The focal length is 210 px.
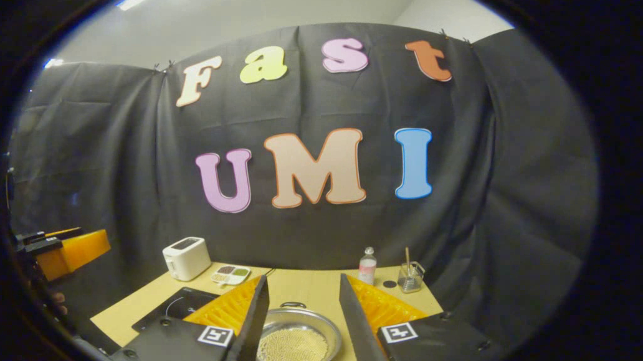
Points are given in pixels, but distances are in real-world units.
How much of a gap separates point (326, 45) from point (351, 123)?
1.548ft

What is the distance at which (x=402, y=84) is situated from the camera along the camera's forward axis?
2.315 ft

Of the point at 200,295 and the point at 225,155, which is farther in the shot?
the point at 225,155

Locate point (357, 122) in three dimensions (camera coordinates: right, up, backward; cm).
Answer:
(14.1, 25.2, -72.8)

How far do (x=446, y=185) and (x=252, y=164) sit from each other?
79.1cm

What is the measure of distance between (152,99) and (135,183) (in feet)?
1.951

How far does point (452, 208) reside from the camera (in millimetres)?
701

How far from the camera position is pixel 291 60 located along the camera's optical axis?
2.426 feet

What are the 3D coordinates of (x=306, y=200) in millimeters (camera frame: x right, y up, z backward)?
(-55, -85, -761)

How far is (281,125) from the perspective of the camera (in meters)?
0.751

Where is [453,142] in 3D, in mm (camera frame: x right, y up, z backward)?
(549, 187, -691)

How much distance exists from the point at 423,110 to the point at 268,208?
788 millimetres

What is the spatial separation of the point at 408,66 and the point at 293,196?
0.828 m

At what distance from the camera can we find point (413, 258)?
28.78 inches

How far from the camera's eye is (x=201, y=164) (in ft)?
2.501

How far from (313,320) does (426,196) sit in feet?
2.079

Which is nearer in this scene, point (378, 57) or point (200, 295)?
point (200, 295)

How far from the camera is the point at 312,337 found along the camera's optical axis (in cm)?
38.3

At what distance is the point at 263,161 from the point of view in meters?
0.762

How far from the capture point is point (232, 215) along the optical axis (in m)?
0.782
